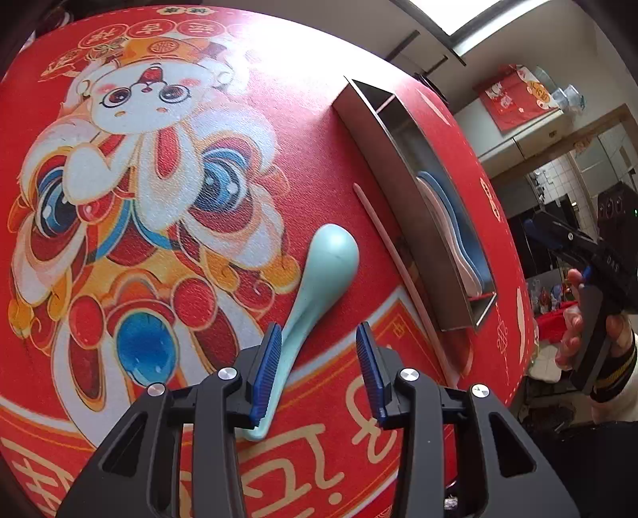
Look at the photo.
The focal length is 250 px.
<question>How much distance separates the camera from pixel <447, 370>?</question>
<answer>about 19.7 cm</answer>
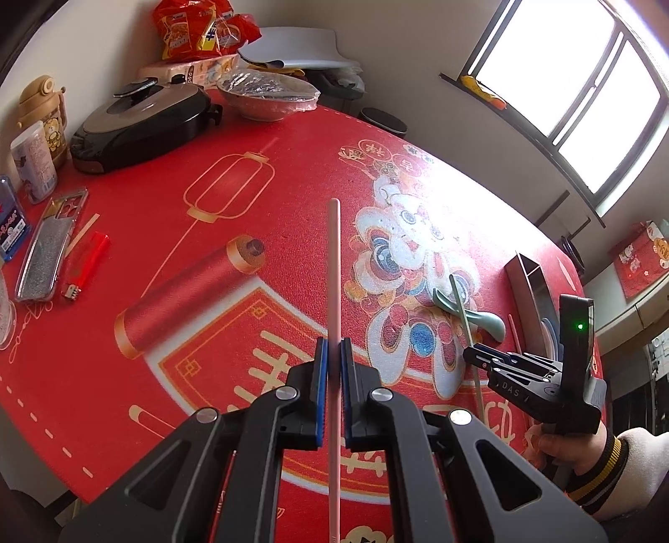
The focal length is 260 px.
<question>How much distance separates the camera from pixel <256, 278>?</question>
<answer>about 24.0 cm</answer>
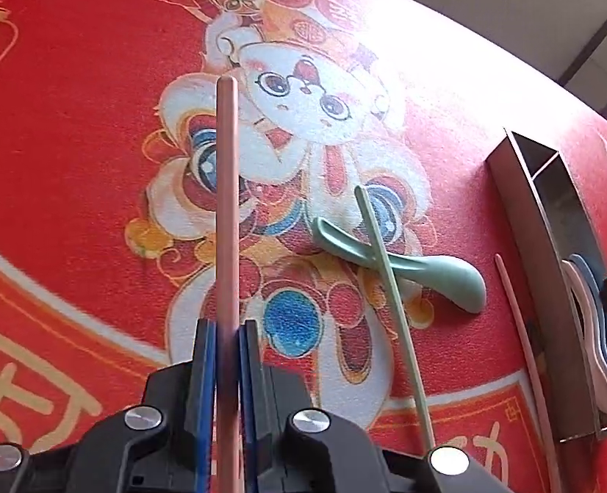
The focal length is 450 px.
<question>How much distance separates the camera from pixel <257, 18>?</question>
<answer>about 38.5 cm</answer>
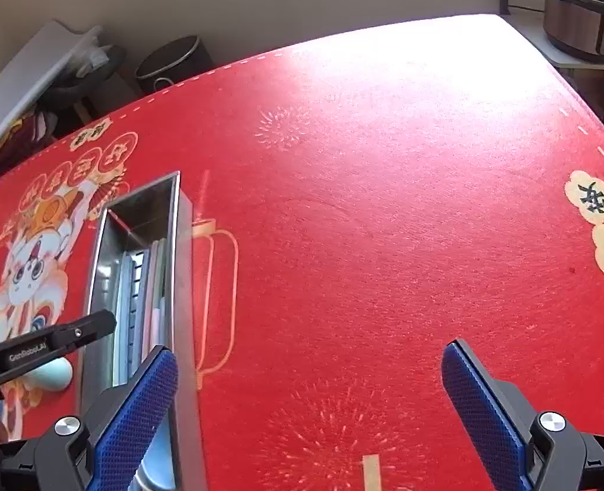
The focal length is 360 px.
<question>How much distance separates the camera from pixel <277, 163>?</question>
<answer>about 34.5 cm</answer>
